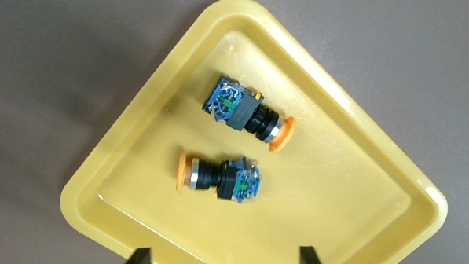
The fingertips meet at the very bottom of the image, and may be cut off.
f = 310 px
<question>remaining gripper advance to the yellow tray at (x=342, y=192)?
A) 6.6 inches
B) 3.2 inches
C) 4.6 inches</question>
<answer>A</answer>
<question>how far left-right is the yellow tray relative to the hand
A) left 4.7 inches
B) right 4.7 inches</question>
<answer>B</answer>
